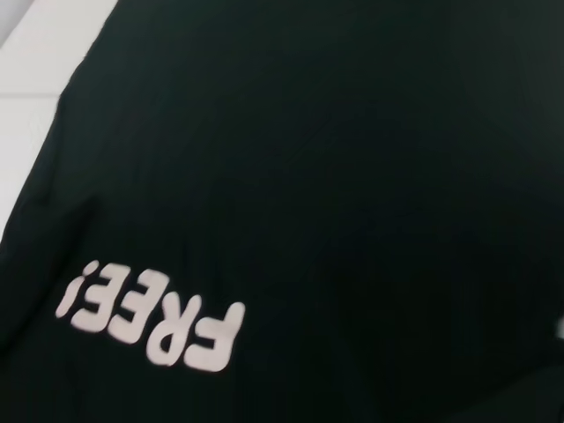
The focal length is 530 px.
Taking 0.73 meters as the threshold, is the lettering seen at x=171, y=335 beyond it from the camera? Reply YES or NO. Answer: NO
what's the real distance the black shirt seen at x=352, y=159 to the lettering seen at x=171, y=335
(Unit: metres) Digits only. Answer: 0.171
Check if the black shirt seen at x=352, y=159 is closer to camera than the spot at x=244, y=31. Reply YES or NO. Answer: YES
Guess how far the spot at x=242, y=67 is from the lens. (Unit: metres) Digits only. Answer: 0.474
